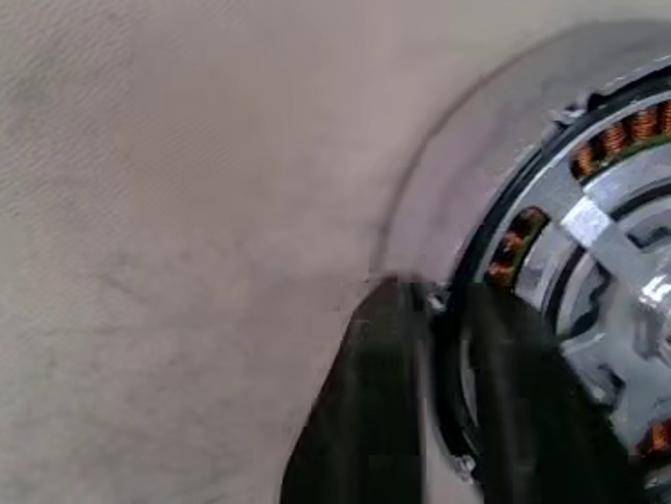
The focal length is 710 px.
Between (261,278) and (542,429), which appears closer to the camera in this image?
(542,429)

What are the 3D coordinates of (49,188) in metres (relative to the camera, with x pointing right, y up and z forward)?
(-0.038, 0.009, 0.094)

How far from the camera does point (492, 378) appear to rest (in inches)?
3.17

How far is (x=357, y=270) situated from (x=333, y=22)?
41mm

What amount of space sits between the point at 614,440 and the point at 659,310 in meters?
0.046

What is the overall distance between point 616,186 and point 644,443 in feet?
0.159

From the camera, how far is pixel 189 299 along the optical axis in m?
0.109

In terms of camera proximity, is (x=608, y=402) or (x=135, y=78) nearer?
(x=135, y=78)

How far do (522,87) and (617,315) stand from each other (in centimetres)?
3.9

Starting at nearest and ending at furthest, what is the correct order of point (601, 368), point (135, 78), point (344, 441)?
point (344, 441) → point (135, 78) → point (601, 368)

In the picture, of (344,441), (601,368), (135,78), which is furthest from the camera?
(601,368)

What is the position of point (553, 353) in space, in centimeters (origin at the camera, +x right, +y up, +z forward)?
(2.5, -1.2, 8.2)

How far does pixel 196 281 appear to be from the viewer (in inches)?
4.24

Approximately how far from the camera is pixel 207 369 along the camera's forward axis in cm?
11.5

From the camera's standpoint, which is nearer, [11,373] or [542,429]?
[542,429]

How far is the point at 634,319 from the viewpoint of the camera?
0.111m

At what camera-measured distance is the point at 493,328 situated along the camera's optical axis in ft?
0.288

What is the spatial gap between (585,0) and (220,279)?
73 mm

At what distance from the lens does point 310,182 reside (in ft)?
0.352

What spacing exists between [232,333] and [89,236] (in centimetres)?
2.8

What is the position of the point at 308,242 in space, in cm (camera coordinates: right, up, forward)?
(-0.4, 0.2, 11.2)

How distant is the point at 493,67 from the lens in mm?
109

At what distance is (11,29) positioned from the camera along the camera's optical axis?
0.085 m
